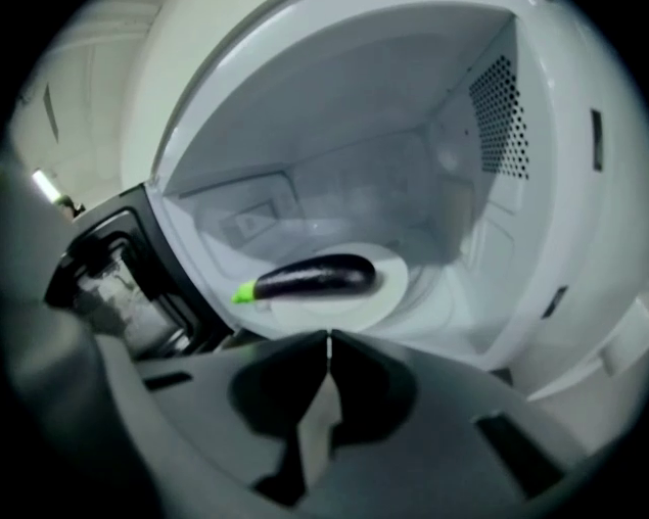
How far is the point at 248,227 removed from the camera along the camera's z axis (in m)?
0.24

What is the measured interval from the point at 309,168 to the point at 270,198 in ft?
0.33

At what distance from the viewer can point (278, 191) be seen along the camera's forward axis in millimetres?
291

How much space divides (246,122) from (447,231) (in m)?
0.25

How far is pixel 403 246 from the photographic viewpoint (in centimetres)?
20.6

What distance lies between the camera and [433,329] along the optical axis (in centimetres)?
9.5

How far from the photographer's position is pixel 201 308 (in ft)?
0.57

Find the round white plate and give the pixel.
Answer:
(391,295)

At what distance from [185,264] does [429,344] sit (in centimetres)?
25.7

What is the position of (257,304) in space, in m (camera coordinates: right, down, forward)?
(-0.086, 0.058, 0.185)

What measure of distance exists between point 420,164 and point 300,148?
0.20 metres

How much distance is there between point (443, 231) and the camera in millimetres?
164

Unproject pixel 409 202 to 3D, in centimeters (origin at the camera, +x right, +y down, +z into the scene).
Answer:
(14.7, -9.8, 23.7)

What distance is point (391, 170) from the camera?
222 millimetres

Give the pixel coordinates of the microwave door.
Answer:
(109, 273)

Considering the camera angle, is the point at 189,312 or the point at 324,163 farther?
the point at 324,163

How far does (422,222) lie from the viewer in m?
0.24

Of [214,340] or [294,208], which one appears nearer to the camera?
[214,340]

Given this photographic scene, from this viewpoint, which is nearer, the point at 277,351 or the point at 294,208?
the point at 277,351

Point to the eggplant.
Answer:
[311, 278]
